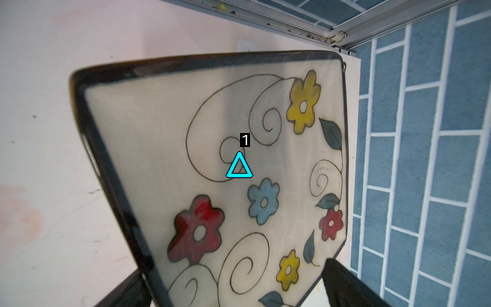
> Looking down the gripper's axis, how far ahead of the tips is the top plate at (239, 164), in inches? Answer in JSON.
{"answer_in": 1.9}
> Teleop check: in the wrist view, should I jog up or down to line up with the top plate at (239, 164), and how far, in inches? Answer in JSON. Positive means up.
{"up_in": 1.4}
